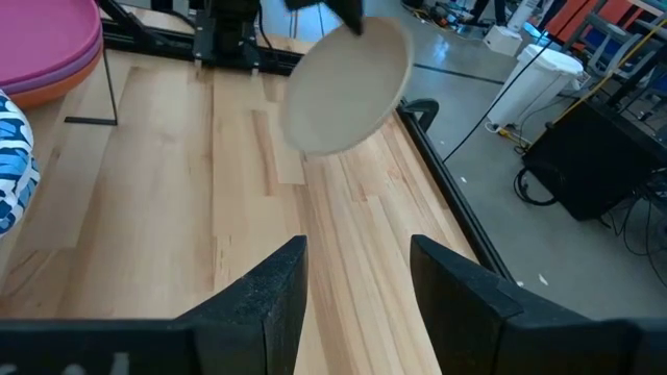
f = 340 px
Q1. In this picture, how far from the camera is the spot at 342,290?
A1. 41.8 centimeters.

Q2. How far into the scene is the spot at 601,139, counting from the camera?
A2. 201.5 centimeters.

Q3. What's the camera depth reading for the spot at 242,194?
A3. 47.0 centimeters.

